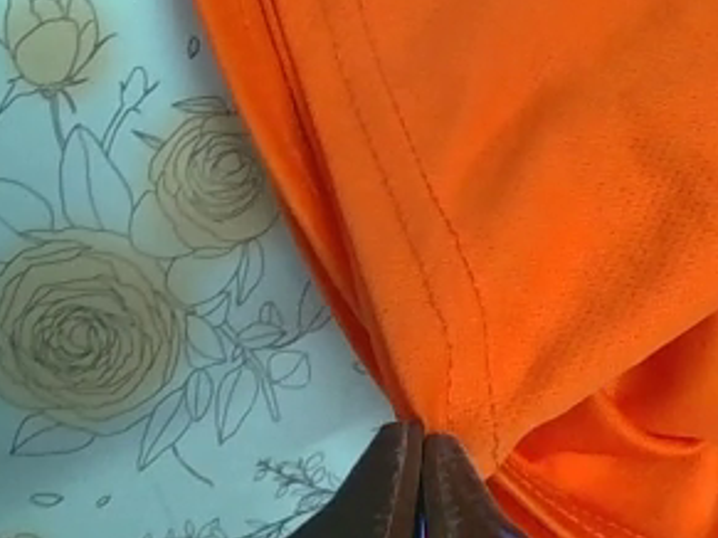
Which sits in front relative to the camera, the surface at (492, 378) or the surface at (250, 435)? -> surface at (492, 378)
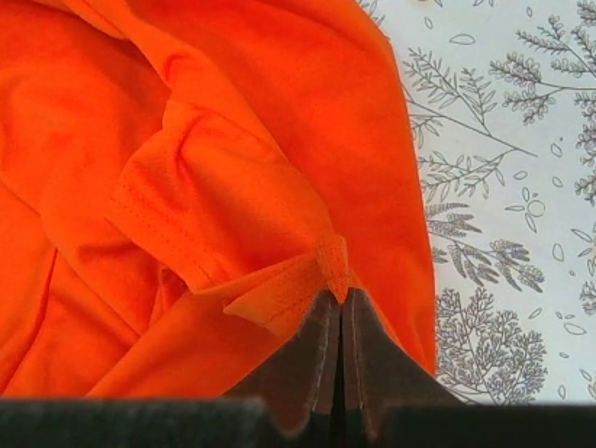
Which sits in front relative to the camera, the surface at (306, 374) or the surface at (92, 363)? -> surface at (306, 374)
